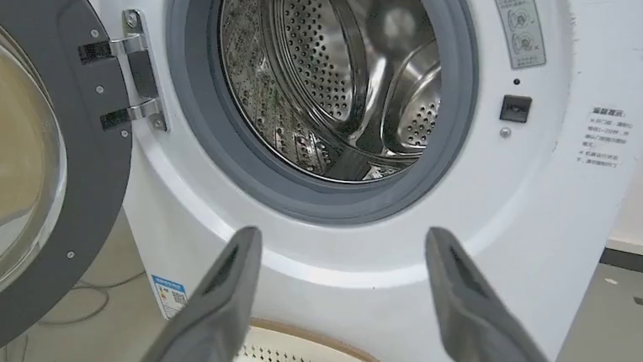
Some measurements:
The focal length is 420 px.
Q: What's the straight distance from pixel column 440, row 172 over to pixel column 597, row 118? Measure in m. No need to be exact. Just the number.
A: 0.14
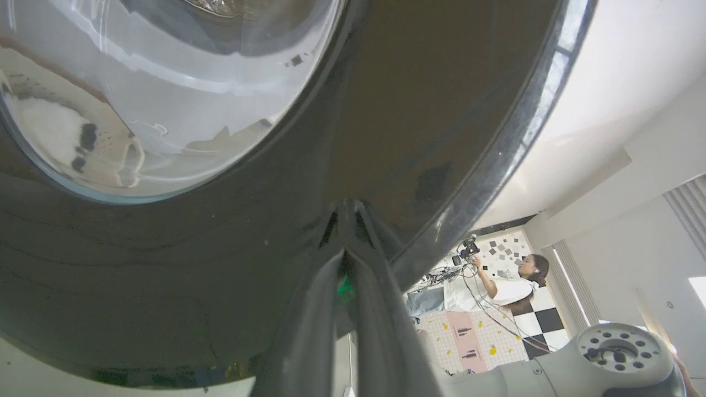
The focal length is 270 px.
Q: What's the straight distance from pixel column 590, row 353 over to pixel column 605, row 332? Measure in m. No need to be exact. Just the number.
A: 0.03
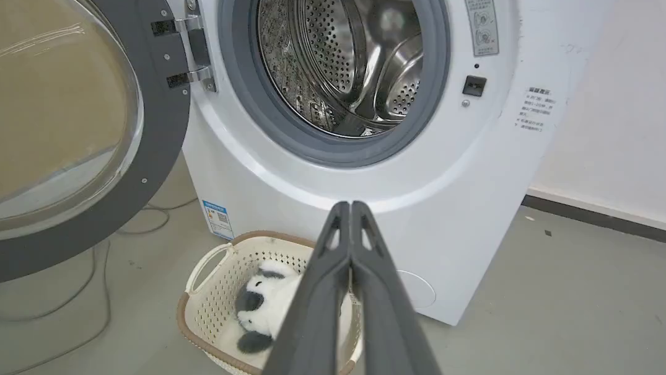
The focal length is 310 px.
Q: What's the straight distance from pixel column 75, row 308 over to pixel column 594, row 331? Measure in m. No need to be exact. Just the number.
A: 1.10
